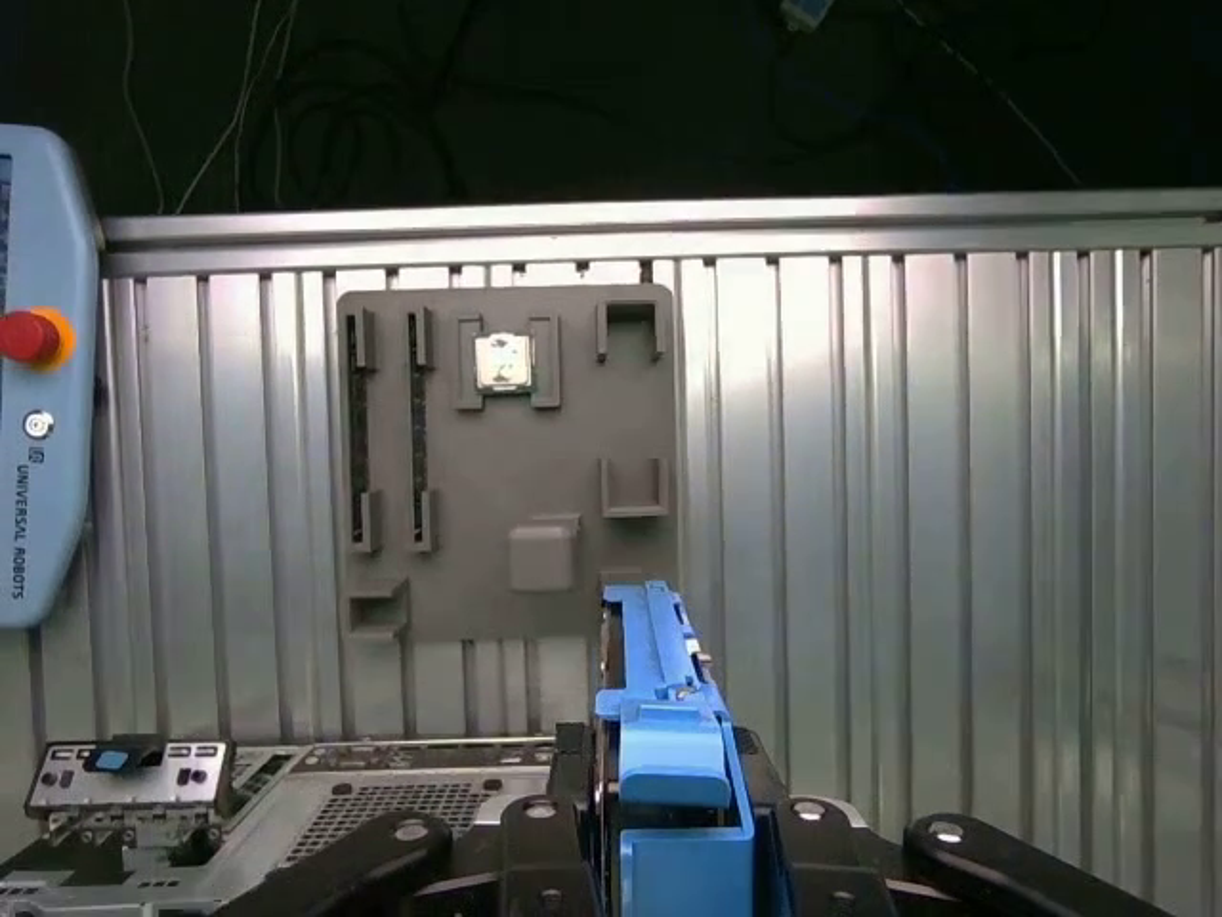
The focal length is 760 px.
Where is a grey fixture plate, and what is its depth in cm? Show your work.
Position in the image: (505, 459)
Edge pixels: (506, 291), (506, 637)
Apparent span = 637 - 291 = 346 px
True span ≈ 21.3 cm
Depth = focal length * true span / apparent span = 760 * 21.3 / 346 = 46.8 cm
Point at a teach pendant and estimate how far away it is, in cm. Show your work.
Position in the image: (37, 363)
Edge pixels: (50, 134), (50, 614)
Apparent span = 614 - 134 = 480 px
True span ≈ 28.2 cm
Depth = focal length * true span / apparent span = 760 * 28.2 / 480 = 44.6 cm
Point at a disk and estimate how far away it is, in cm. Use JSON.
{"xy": [655, 669], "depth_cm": 16.7}
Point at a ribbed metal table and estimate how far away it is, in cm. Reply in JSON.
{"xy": [953, 533], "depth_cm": 47.7}
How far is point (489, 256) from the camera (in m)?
0.469
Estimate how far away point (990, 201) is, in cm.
47.0
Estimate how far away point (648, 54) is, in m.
1.275
